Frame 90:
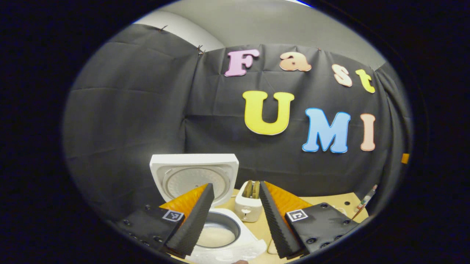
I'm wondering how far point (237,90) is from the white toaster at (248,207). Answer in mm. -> I'd say 889 mm.
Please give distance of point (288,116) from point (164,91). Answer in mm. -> I'd say 981 mm.
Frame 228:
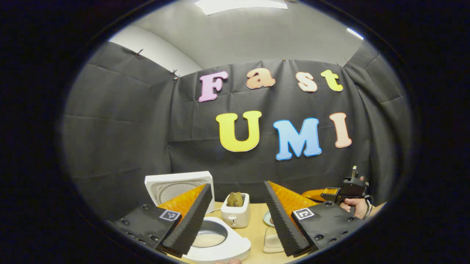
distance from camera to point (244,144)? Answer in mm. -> About 885 mm from the camera.
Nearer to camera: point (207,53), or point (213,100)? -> Point (213,100) is closest.
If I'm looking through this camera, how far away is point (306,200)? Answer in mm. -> The depth is 85 mm.
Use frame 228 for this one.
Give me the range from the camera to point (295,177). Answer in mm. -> It's 746 mm away.
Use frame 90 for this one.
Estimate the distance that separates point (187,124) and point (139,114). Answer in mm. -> About 471 mm apart.
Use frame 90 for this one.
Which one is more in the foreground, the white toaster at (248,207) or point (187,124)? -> The white toaster at (248,207) is the nearer one.
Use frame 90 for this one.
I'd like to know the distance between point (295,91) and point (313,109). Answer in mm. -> My estimate is 196 mm.
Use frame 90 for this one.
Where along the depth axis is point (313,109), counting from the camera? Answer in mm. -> About 657 mm from the camera.
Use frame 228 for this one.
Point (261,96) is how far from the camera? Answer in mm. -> It's 923 mm away.
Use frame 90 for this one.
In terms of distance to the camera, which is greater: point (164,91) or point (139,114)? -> Point (164,91) is deeper.
